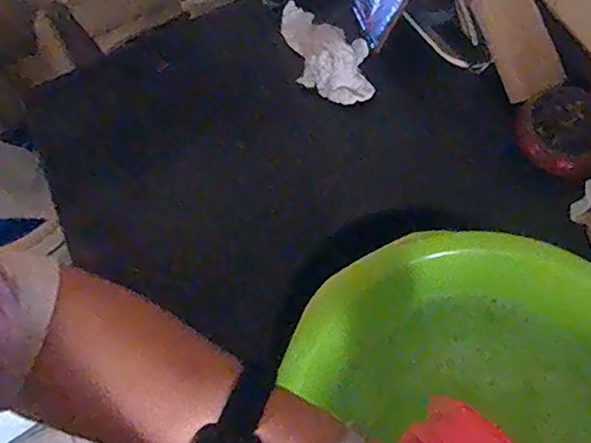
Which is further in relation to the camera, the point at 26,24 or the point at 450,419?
the point at 26,24

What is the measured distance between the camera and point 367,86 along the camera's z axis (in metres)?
0.565

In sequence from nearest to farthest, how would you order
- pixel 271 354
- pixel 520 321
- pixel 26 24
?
1. pixel 271 354
2. pixel 520 321
3. pixel 26 24

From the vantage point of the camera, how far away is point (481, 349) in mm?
552

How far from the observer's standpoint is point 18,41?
83.2cm

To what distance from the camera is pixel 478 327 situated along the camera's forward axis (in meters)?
0.555

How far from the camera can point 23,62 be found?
862mm

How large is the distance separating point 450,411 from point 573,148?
0.281 metres

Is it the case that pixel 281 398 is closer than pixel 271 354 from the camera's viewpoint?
Yes

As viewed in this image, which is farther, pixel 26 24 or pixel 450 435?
pixel 26 24

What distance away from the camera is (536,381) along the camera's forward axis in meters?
0.524

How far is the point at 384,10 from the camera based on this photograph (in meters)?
0.552

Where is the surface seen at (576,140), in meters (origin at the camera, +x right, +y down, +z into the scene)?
(0.264, -0.076, 0.478)

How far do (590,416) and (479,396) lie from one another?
0.342 ft

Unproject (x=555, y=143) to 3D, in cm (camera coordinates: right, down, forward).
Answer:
(24.8, -7.4, 48.8)

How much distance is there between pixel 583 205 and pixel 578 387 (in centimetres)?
18.3

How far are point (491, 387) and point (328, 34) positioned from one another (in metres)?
0.423

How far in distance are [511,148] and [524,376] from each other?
0.230 m

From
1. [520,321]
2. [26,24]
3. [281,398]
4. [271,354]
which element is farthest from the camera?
[26,24]

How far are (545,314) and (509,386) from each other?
8.1 centimetres

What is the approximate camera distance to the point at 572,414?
1.635 ft

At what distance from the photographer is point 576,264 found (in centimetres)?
51.5

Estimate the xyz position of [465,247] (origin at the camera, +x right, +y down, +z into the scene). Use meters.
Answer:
(0.160, 0.024, 0.494)
